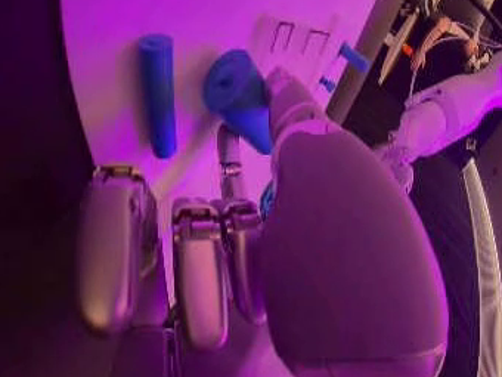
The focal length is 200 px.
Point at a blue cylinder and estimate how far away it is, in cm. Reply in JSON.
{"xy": [155, 49], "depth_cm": 6.3}
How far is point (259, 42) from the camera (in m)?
0.125
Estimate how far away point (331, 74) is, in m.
0.282
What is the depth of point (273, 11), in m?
0.119
